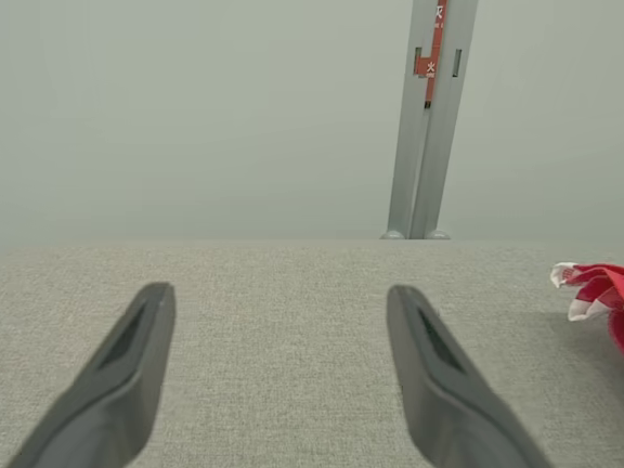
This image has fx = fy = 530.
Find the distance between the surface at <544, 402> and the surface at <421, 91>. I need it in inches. 20.7 inches
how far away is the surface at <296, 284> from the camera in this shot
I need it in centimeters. 40.9 centimeters
